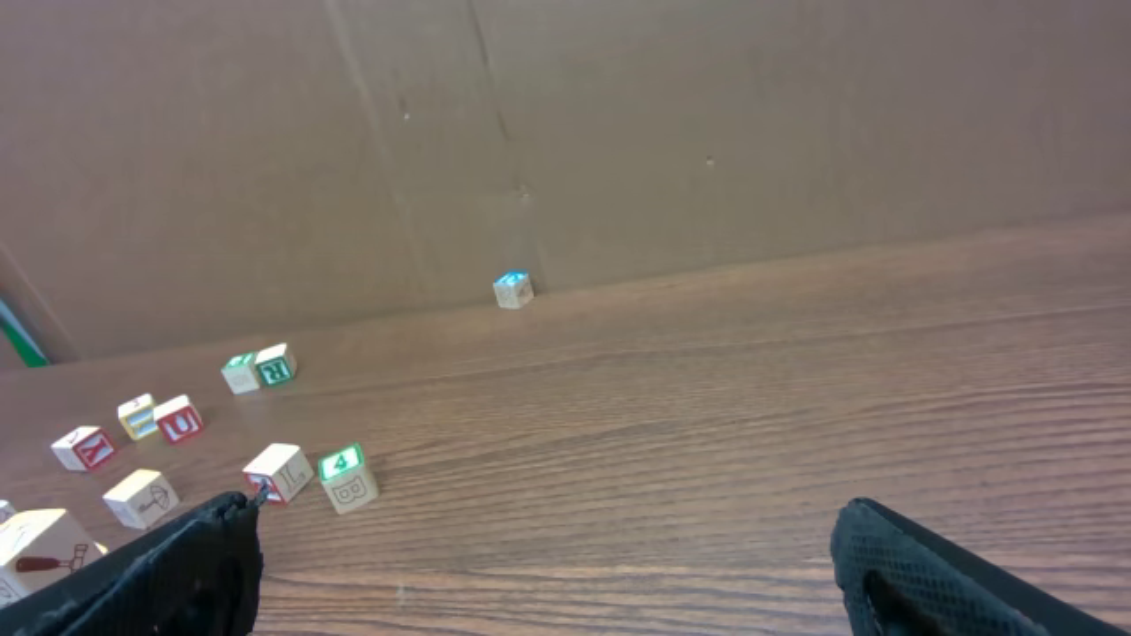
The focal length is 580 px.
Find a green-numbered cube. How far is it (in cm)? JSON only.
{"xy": [343, 474], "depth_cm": 38.2}
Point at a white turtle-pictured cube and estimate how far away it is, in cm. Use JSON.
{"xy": [144, 497], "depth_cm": 42.3}
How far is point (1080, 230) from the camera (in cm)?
50.1
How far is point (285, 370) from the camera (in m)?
0.60
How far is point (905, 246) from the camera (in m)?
0.55
